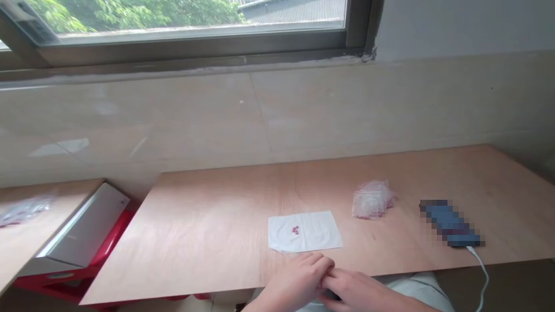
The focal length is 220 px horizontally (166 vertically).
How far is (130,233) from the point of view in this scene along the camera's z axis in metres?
0.585

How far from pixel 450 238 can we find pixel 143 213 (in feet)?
2.674

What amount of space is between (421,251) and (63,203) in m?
1.150

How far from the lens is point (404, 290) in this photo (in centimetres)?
34.1

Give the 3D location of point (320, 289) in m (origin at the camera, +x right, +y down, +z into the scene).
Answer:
(0.070, 0.300, 0.311)

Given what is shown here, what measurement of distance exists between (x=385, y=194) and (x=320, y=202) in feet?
0.596

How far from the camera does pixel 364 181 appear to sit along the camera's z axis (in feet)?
2.074

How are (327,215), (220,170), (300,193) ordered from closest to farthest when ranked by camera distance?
(327,215)
(300,193)
(220,170)

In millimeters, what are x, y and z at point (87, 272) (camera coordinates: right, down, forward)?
(-594, 486, 682)

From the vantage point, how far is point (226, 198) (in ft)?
2.171

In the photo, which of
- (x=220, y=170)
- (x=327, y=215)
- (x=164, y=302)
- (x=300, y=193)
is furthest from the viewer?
(x=164, y=302)

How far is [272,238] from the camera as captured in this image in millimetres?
497

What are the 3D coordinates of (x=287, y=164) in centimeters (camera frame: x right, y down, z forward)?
(4.0, 4.2, 77.5)

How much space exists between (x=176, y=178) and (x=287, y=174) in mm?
377

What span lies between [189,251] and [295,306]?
1.074ft

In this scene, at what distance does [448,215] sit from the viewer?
0.465 meters

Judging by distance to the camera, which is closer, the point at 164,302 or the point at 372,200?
the point at 372,200

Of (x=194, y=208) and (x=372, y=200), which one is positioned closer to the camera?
(x=372, y=200)

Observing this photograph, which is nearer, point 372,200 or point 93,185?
point 372,200

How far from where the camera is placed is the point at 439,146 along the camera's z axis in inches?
27.80

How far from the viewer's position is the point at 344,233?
0.475 meters

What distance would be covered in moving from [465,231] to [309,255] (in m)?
0.384

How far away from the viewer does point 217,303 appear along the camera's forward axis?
85.1 centimetres
